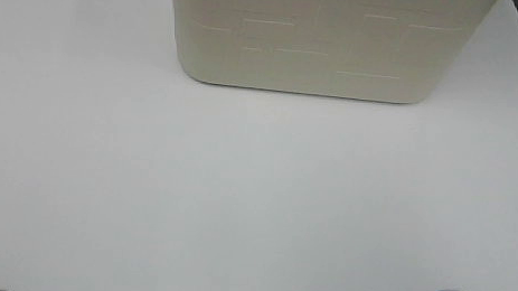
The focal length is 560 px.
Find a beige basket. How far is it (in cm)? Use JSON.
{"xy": [358, 17], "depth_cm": 35.2}
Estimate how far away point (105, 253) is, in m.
0.336
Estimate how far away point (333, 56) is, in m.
0.386
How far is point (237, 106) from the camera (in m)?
0.422
